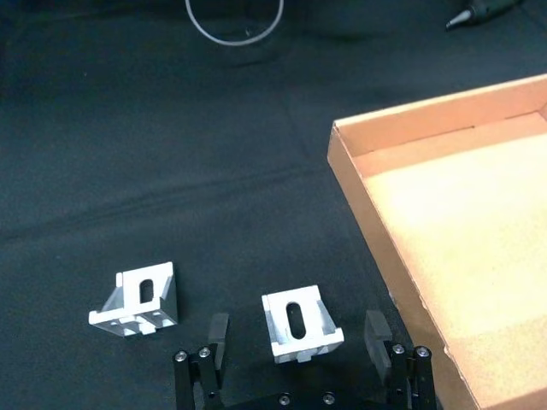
What's the depth of the tan cardboard box seen at <444, 213> in this frame in cm? Format: JSON
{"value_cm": 24.1}
Camera-to-pixel <89, 165> range in cm? Format: JSON
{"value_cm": 26.3}
From the camera, how far is pixel <194, 126> in cm? Format: JSON
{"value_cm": 28.3}
Quick sanity check: pixel <428, 38> more than 20 cm out from the camera? Format: JSON
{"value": true}
